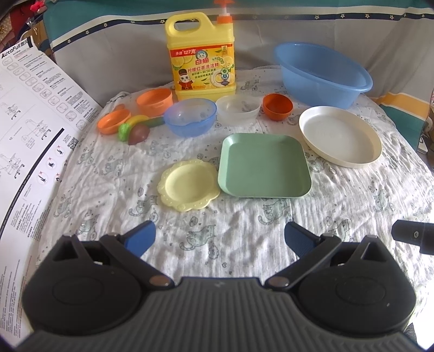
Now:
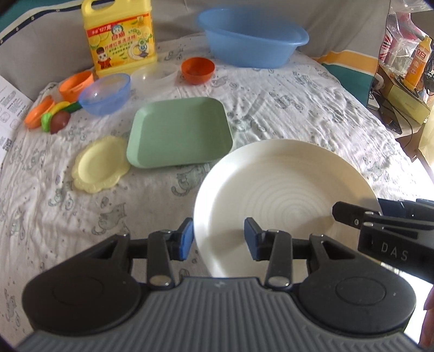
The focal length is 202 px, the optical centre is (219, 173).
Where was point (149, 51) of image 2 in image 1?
[230, 80]
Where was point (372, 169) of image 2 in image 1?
[416, 214]
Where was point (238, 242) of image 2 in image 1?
hidden
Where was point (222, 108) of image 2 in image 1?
[301, 149]
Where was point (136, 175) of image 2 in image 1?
[225, 201]
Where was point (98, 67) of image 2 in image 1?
[178, 87]
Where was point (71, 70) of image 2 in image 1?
[144, 83]
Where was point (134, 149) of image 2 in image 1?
[223, 176]
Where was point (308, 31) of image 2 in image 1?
[369, 72]
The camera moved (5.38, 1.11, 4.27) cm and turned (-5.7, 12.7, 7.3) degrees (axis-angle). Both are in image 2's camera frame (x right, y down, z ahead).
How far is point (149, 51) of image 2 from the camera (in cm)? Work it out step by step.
Match in image 1: (230, 80)
Lens distortion: too large to triangulate
Depth ≈ 36.3 cm
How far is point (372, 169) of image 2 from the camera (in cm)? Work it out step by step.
Match in image 1: (416, 214)
Lens distortion: too large to triangulate
Depth ≈ 25.4 cm
